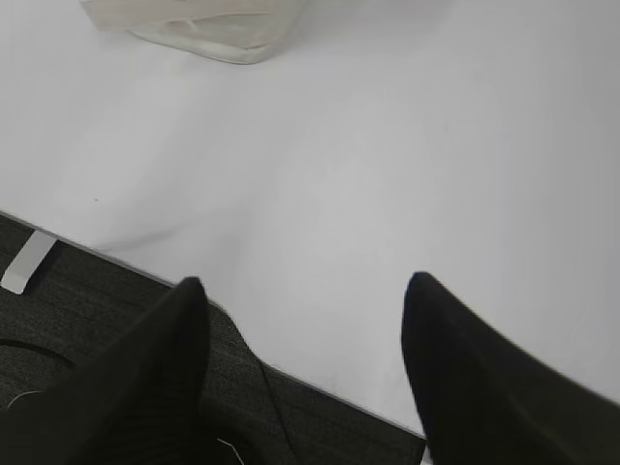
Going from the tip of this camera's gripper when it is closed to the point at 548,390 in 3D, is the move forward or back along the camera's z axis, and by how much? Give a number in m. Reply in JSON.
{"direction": "back", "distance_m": 0.050}

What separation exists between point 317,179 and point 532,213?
17.7 centimetres

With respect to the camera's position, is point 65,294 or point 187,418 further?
point 65,294

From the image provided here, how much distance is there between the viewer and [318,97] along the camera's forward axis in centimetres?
45.2

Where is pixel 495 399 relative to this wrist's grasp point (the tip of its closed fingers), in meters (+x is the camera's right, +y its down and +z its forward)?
(0.028, 0.001, -0.052)

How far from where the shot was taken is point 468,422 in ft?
0.26

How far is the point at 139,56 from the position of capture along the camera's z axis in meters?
0.49

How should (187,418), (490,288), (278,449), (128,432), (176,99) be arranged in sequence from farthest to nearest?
(278,449)
(176,99)
(490,288)
(187,418)
(128,432)

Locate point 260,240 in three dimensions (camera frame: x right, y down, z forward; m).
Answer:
(-0.042, 0.021, 0.386)

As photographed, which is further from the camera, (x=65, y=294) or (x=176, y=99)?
(x=65, y=294)

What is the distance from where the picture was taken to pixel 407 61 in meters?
0.47

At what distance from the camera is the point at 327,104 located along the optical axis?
0.45 m

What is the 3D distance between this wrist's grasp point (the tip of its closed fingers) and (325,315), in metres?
0.24

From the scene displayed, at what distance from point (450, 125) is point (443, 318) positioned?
1.193ft

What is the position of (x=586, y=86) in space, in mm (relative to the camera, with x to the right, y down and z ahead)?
(253, -118, 442)

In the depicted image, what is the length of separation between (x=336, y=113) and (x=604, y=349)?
0.28 m

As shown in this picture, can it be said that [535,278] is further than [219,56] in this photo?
No

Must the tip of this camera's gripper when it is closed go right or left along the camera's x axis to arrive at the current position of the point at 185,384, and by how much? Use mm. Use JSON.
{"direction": "left", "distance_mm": 25}

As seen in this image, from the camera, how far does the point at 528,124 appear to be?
0.42 meters

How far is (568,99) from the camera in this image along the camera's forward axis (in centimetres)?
43.6

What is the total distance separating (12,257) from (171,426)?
134.1 cm

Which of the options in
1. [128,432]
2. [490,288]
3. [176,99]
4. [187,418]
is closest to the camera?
[128,432]

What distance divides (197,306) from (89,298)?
1161 mm

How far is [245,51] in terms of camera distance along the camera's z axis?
1.493 feet

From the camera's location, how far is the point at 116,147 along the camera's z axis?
17.22 inches

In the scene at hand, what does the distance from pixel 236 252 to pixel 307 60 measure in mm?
213

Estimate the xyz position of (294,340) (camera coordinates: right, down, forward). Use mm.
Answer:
(-13, 92, 348)
